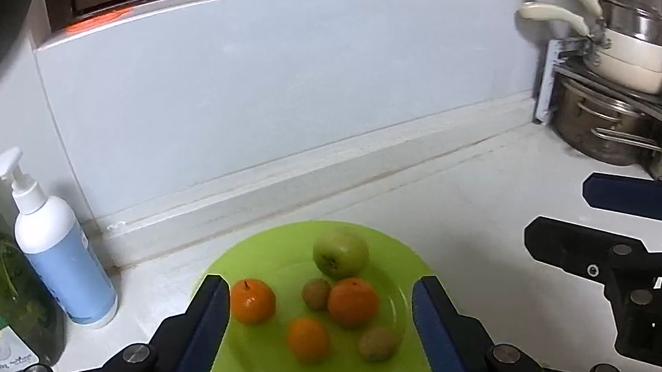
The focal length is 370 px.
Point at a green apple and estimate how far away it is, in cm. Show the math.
Location: (340, 253)
Opposite edges: (313, 253), (368, 253)
Span in pixels = 368 - 313 = 55 px
Physical span ≈ 4.9 cm
Depth = focal length * physical span / span in pixels = 370 * 4.9 / 55 = 33.0 cm
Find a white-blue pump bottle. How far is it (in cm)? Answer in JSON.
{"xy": [50, 237], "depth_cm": 23.2}
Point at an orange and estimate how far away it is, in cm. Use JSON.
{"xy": [250, 299], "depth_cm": 28.6}
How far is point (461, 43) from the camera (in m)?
0.457
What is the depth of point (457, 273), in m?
0.342
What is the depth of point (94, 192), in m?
0.326
